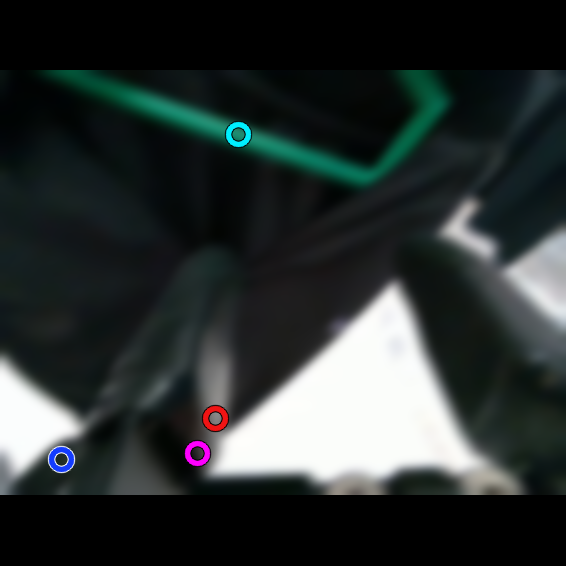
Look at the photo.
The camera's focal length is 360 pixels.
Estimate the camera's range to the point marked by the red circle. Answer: 6.5 cm
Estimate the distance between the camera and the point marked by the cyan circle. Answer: 11.4 cm
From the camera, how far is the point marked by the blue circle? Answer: 6.4 cm
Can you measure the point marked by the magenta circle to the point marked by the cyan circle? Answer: 9.3 cm
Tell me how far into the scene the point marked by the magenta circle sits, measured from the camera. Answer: 6.2 cm
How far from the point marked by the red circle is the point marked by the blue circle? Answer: 2.9 cm
